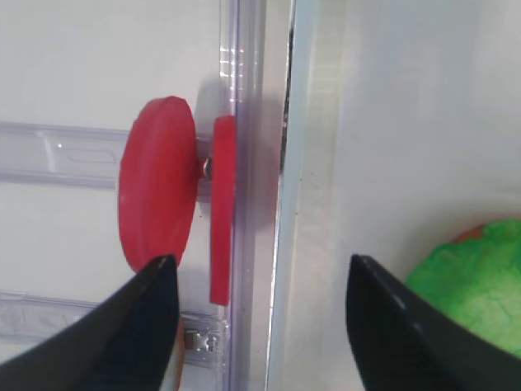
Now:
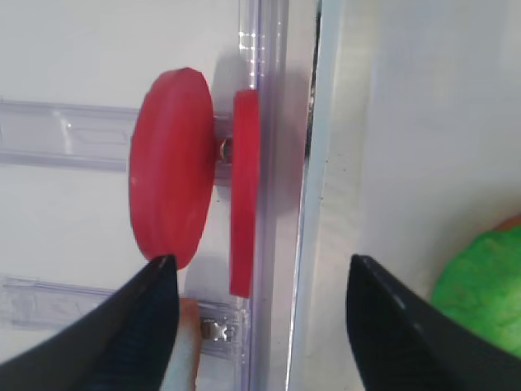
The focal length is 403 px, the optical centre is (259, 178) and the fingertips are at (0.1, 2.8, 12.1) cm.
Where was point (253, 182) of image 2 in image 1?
[231, 197]
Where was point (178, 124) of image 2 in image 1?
[163, 148]
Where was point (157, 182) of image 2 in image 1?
[144, 201]
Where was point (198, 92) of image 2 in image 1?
[182, 118]
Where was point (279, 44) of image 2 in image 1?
[256, 71]
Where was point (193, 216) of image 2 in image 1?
[177, 231]
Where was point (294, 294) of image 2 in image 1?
[272, 304]
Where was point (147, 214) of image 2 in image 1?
[135, 230]
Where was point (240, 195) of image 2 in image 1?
[219, 209]
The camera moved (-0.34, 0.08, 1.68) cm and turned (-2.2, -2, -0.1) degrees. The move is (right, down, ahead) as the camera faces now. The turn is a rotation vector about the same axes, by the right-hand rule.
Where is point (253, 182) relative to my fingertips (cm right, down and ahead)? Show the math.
Match in image 1: (231, 197)
Lens distortion: small, but the parallax is too slight for a reliable depth
Depth by eye ≈ 12.6 cm
Right of the camera = (x - centre x) * depth / focal length = (253 - 259) * 12.6 / 403 = -0.2 cm
Down from the camera = (y - centre y) * depth / focal length = (182 - 178) * 12.6 / 403 = 0.1 cm
From the fingertips = (right, down, depth) - fingertips = (-0.2, 0.1, 12.6) - (0.1, 2.8, 12.1) = (-0.3, -2.7, 0.5) cm
Would closing now pinch that exact spot? no
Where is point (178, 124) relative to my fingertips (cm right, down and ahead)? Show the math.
Match in image 1: (163, 148)
Lens distortion: small
With the camera's turn undone = (163, 148) rotated by (2.2, 2, 0.1) degrees = (177, 133)
Shift in y = 133 - 124 = 9 px, too small to triangulate
Depth by eye ≈ 14.0 cm
Right of the camera = (x - centre x) * depth / focal length = (178 - 259) * 14.0 / 403 = -2.8 cm
Down from the camera = (y - centre y) * depth / focal length = (124 - 178) * 14.0 / 403 = -1.9 cm
From the fingertips = (right, down, depth) - fingertips = (-2.8, -1.9, 14.0) - (0.1, 2.8, 12.1) = (-2.9, -4.7, 1.9) cm
Would closing now pinch that exact spot? no
